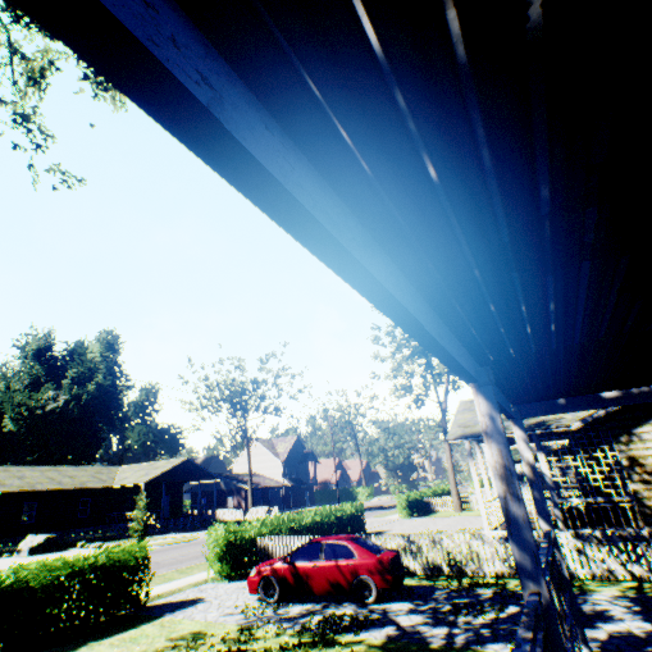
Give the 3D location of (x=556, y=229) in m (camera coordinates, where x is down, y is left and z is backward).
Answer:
(-0.60, -1.38, -2.56)

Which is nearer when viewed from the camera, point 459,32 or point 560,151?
point 459,32

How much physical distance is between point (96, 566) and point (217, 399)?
132 ft

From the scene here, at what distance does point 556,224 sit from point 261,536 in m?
19.7

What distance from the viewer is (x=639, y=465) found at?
15299 mm

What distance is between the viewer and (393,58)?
1344 mm

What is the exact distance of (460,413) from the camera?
20.9 meters

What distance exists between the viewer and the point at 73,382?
5773cm

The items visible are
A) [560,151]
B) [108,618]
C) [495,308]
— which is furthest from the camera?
[108,618]

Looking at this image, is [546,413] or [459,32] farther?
[546,413]

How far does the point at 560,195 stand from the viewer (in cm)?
222

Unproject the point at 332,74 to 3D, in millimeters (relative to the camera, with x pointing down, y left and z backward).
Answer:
(-880, -21, -1370)

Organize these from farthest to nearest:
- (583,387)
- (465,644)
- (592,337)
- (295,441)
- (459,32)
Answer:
1. (295,441)
2. (465,644)
3. (583,387)
4. (592,337)
5. (459,32)

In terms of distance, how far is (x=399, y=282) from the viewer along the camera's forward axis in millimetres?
2734

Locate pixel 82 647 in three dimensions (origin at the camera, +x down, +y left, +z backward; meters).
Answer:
(7.82, 6.00, -10.25)

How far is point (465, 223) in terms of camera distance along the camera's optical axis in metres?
2.37

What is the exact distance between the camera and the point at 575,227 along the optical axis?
255cm

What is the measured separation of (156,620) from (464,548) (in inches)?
398

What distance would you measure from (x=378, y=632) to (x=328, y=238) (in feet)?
37.0

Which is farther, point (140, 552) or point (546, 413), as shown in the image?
point (140, 552)

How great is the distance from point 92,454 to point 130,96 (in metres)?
63.9

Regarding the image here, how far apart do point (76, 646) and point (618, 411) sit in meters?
18.2

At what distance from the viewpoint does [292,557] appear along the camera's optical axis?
1346 cm
